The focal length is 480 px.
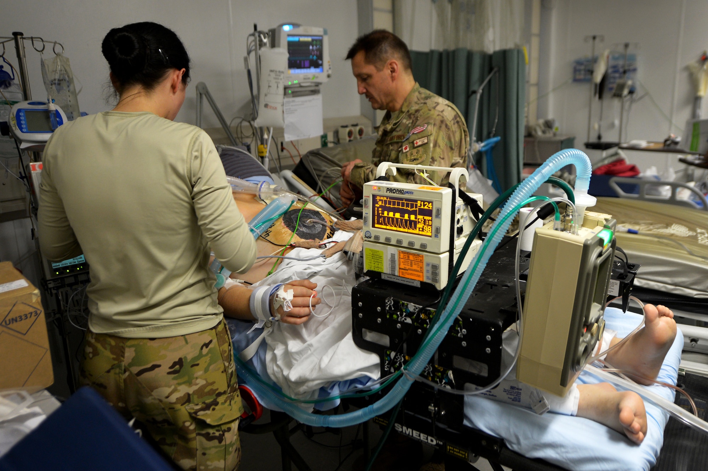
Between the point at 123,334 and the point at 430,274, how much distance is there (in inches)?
30.2

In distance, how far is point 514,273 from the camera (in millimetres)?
1356

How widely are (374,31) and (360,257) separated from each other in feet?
4.80

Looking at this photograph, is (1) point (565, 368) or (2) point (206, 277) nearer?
(1) point (565, 368)

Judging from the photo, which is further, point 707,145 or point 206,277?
point 707,145

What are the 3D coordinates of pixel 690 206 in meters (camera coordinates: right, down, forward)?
(2.29, -0.20, 3.28)

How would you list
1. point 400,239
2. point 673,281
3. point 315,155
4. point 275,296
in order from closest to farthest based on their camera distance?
point 400,239
point 275,296
point 673,281
point 315,155

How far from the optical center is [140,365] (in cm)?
118

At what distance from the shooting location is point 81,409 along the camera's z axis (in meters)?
0.65

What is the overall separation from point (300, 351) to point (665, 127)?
18.2 feet

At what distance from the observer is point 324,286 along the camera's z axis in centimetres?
157

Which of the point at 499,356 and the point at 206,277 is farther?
the point at 206,277

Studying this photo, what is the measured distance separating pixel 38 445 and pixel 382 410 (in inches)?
30.3

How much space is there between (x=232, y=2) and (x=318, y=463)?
2779mm

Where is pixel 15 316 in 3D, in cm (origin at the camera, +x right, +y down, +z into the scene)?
(-84, 20, 119)

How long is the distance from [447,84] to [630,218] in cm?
199

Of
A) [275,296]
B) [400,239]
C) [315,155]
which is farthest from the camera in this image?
[315,155]

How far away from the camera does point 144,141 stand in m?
1.07

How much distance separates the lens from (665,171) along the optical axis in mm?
5211

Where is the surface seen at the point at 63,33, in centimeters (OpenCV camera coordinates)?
(-145, -101, 240)

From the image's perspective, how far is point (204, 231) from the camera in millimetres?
1132

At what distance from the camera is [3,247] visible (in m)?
2.27

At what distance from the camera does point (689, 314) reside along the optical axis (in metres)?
2.25
